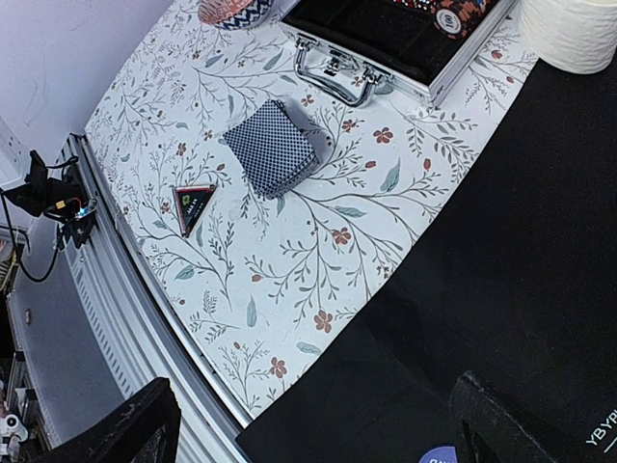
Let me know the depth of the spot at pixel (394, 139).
27.2 centimetres.
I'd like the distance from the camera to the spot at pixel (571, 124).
20.4 centimetres.
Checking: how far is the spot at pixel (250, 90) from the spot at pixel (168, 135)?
13.8 centimetres.
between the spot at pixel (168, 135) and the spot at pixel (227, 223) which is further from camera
The spot at pixel (168, 135).
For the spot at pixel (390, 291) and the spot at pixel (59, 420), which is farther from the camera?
The spot at pixel (59, 420).
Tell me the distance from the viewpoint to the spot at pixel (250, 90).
35.8 centimetres.
